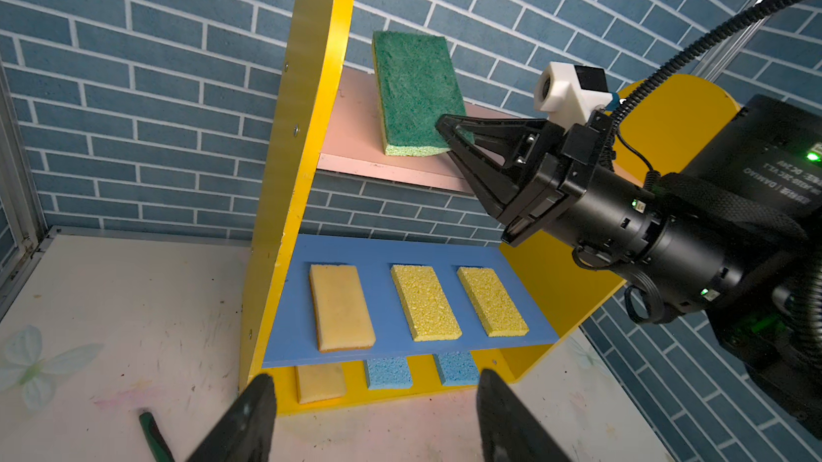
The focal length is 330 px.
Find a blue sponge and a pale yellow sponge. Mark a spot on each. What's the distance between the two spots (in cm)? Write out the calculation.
Blue sponge: at (386, 372), depth ≈ 55.2 cm
Pale yellow sponge: at (432, 322), depth ≈ 48.4 cm
Gap across the image ≈ 11.9 cm
Depth gap = 55.2 - 48.4 = 6.8 cm
Distance = √(gap across the image² + depth gap²) = √(11.9² + 6.8²) = 13.7 cm
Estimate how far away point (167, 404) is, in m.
0.441
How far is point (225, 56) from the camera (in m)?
0.492
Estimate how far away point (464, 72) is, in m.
0.596
